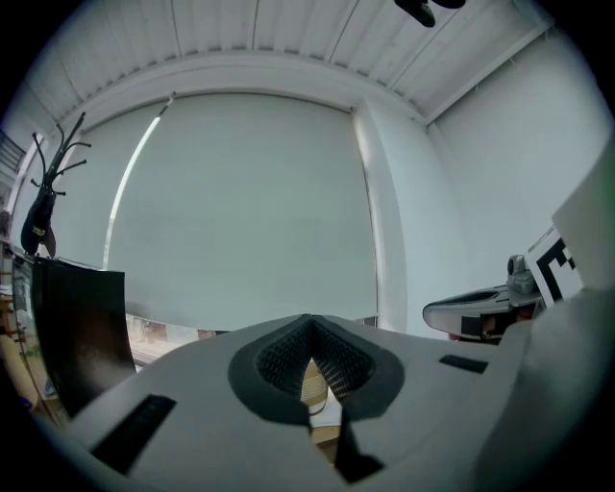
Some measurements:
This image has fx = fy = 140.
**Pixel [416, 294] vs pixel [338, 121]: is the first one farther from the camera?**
No

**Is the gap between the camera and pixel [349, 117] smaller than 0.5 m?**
No

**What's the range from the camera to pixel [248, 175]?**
I'd say 0.715 m.

